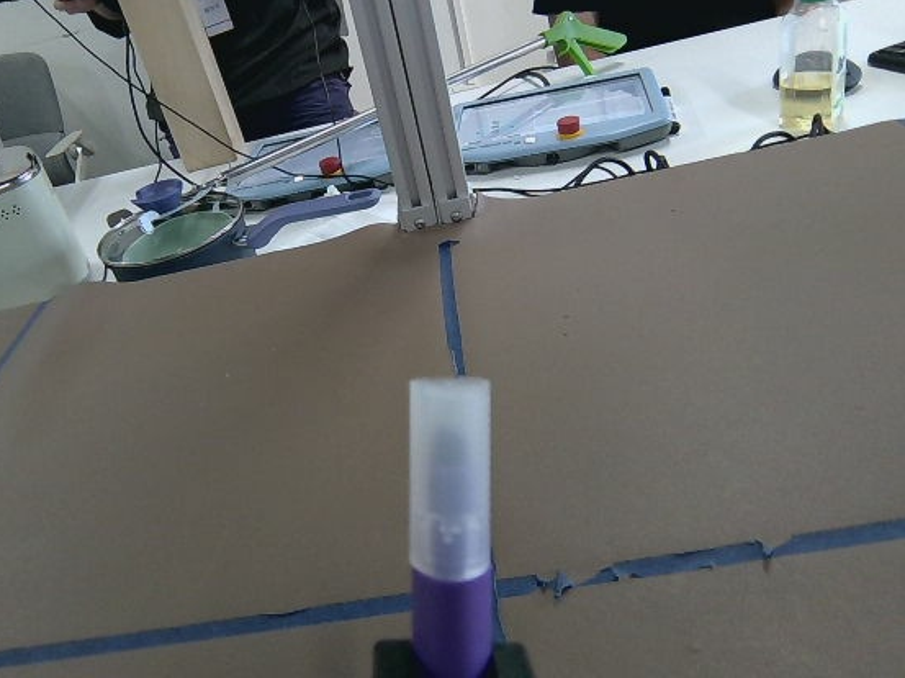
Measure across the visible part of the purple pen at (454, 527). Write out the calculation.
Physical span ≈ 1.5 cm
Endpoints: (409, 527), (488, 527)
Span in pixels = 488 - 409 = 79 px
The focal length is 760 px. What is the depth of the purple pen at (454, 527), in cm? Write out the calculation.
Depth = focal length × physical span / span in pixels = 760 × 1.5 / 79 = 14.4 cm
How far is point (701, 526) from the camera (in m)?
0.35
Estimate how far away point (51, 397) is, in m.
0.60
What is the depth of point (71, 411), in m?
0.57
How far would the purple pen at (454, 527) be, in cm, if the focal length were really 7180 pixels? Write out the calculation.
Depth = focal length × physical span / span in pixels = 7180 × 1.5 / 79 = 136.3 cm
